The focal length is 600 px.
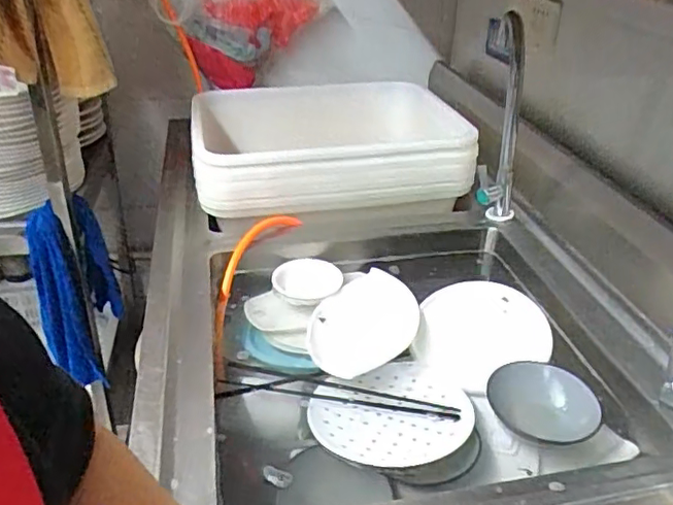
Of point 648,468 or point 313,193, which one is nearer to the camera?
point 648,468

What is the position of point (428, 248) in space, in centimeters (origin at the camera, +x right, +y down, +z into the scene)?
(16.1, -0.6, 105.3)

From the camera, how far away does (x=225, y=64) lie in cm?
140.9

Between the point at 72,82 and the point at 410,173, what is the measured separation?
0.596 m

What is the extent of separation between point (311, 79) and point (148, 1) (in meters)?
0.411

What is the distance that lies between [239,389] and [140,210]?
1.035m

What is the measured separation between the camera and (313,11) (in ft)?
4.827

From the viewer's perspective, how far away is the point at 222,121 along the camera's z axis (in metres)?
1.350

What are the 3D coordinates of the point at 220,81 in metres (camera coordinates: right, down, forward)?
(-0.278, -0.408, 1.432)

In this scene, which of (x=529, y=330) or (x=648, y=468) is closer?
(x=648, y=468)

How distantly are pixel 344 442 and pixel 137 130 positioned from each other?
45.06 inches

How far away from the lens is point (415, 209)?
3.615 ft

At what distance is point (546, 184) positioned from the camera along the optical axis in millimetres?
1040

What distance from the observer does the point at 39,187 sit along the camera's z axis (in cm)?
104.2

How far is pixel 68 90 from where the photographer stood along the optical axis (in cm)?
100.1

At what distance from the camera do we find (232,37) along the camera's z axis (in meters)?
1.390

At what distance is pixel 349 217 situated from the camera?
3.480 feet

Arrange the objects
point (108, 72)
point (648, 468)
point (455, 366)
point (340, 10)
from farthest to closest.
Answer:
point (340, 10), point (108, 72), point (455, 366), point (648, 468)

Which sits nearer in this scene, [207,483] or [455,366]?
[207,483]

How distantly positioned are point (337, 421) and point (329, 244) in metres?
0.353

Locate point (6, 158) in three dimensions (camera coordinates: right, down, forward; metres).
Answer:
(-0.548, -0.157, 0.996)

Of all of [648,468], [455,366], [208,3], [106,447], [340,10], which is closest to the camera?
[106,447]

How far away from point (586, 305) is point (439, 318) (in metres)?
0.217
